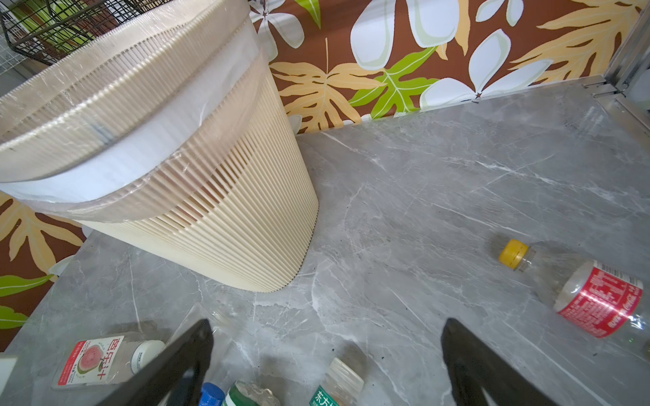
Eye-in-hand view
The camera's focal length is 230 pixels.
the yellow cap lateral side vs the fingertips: right
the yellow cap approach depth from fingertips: 6 inches
